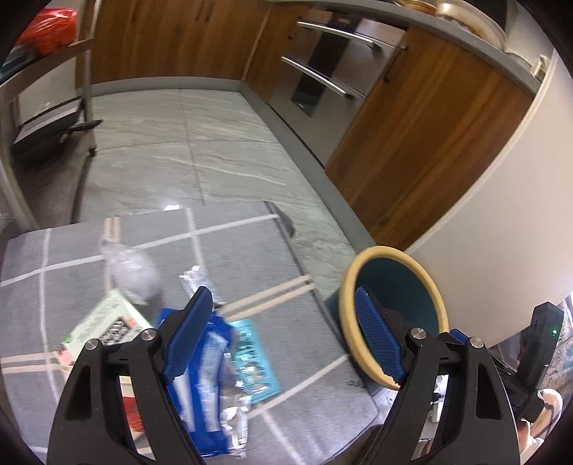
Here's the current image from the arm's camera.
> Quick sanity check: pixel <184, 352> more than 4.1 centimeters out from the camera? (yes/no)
Yes
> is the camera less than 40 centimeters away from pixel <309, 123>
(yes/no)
No
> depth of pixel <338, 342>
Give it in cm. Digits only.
26.9
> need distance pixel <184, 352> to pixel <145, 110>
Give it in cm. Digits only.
125.6
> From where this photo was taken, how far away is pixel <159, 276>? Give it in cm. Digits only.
24.2
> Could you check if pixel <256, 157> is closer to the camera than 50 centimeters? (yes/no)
No
